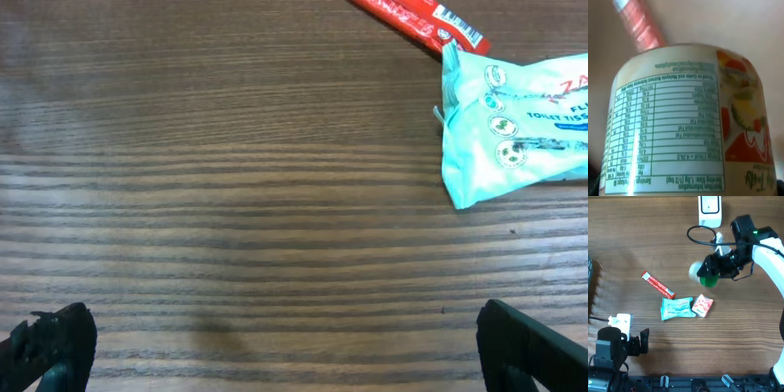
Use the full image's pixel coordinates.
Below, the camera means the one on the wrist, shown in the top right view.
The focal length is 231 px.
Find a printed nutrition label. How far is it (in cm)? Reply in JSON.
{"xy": [688, 128], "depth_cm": 7.0}
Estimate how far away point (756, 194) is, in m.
0.07
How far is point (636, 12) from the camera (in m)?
0.25
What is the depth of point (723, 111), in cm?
7.3
